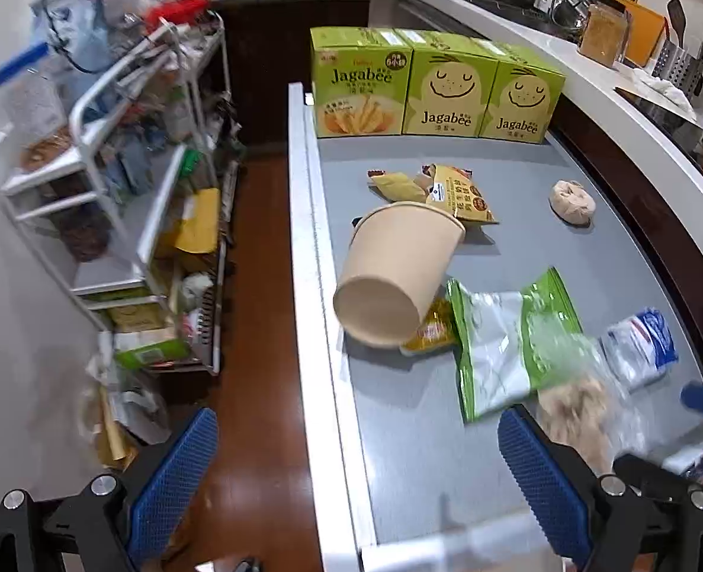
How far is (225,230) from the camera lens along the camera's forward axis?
1160 millimetres

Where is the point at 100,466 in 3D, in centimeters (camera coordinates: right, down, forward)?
(-49.2, 33.7, 51.9)

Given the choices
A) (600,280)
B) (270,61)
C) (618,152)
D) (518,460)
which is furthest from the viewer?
(270,61)

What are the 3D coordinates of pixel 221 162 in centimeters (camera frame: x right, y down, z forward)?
(-46.9, -45.6, 121.5)

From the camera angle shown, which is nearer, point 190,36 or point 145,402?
point 145,402

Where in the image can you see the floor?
(253, 342)

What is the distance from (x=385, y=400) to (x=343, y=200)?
193 millimetres

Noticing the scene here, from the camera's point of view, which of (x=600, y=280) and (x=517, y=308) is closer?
(x=517, y=308)

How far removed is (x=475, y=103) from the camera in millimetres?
383

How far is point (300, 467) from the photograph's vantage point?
0.830 meters

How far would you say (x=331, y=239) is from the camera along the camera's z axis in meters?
0.307

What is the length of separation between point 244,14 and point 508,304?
1365 millimetres

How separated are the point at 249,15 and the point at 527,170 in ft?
3.953

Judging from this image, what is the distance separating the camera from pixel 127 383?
25.06 inches

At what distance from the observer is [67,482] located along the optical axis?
0.414 metres

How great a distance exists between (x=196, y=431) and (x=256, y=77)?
4.962ft

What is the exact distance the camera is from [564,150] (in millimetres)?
436

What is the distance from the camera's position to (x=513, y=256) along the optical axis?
30.5 centimetres
